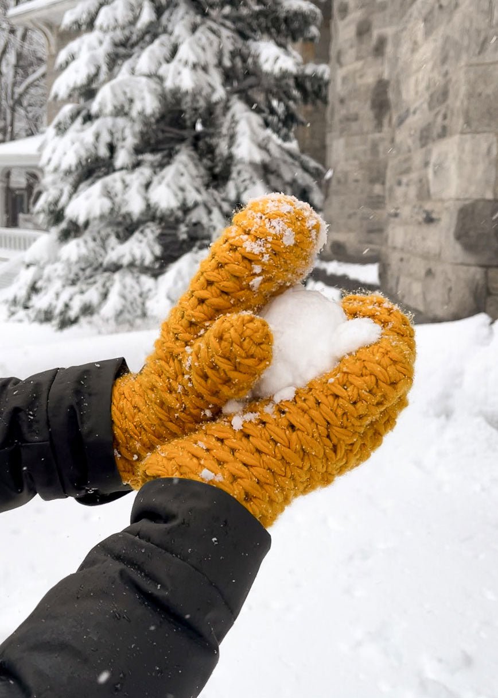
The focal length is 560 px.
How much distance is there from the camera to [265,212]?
102 cm

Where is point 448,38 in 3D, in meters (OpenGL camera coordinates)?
(1.33, 2.06, -3.74)

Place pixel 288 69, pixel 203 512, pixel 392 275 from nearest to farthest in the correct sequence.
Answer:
1. pixel 203 512
2. pixel 392 275
3. pixel 288 69

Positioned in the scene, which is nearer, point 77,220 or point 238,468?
point 238,468

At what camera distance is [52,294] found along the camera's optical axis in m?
6.34

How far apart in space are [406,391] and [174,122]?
20.7 ft

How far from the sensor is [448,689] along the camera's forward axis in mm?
1635

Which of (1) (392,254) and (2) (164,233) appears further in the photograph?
(2) (164,233)

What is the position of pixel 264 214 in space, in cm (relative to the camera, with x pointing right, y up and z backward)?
(3, 24, -102)

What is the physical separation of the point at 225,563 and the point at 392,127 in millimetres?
5625

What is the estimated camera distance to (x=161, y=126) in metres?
6.27

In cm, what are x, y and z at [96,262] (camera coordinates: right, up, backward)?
(-173, 98, -637)

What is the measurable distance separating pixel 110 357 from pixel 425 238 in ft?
8.07

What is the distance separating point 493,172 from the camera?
341 cm

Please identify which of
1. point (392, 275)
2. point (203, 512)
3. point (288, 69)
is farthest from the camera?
point (288, 69)

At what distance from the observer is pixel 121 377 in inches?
50.9

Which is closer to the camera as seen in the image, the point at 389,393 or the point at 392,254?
the point at 389,393

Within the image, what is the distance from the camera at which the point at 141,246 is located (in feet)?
19.7

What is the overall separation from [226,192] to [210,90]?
41.1 inches

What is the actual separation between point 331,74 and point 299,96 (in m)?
0.62

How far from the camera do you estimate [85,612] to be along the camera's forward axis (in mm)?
780

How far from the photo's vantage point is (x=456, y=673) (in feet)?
5.56

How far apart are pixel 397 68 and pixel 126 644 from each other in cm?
549
